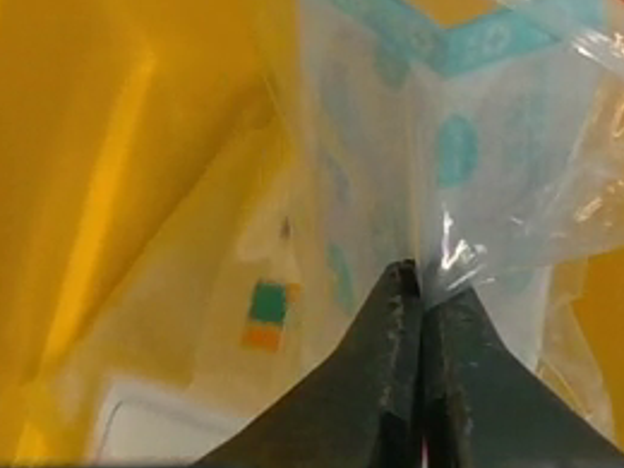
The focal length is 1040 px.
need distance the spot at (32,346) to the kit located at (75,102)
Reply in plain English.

Around 7.1 cm.

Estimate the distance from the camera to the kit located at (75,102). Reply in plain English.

Roughly 28.3 cm.

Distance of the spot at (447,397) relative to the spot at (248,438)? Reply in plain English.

That's roughly 1.8 cm.

